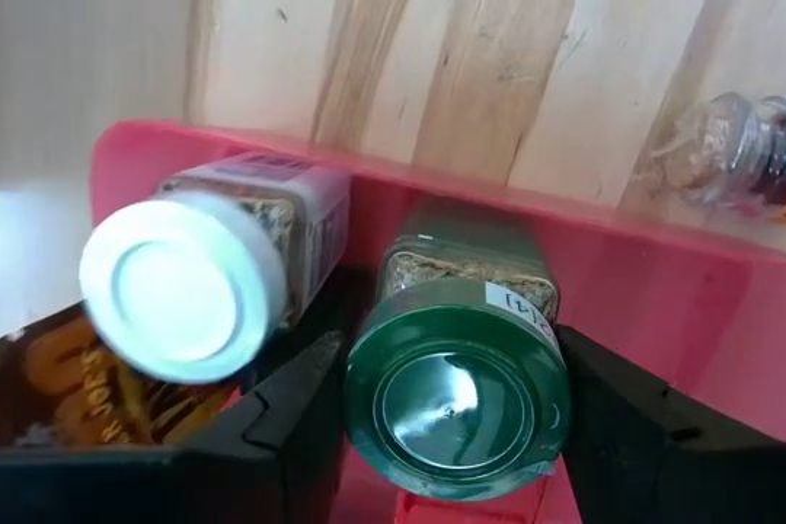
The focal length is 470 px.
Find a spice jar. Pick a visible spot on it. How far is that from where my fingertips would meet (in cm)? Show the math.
Where the fingertips would meet: pixel (442, 348), depth: about 11.0 cm
Spice jar: pixel (759, 157), depth: about 14.7 cm
Ahead = object depth - fingertip depth = 14.7 - 11.0 = 3.7 cm
Right of the fingertips: about 10.4 cm
Down from the fingertips: about -5.3 cm
Straight-line distance = sqrt(ahead^2 + right^2 + down^2) = sqrt(3.7^2 + 10.4^2 + (-5.3)^2) = 12.2 cm
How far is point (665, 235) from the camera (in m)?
0.186
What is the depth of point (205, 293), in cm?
10.3
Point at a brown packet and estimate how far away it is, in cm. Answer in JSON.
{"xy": [60, 395], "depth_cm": 12.1}
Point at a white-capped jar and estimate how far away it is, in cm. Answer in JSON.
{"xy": [208, 261], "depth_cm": 10.1}
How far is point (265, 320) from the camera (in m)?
0.105
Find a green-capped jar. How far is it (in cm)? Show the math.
Location: (457, 383)
Edges: (347, 389), (568, 389)
Span in pixels = 568 - 347 = 221 px
Real span: about 4.0 cm
Distance from the camera = focal length * real span / span in pixels = 470 * 4.0 / 221 = 8.5 cm
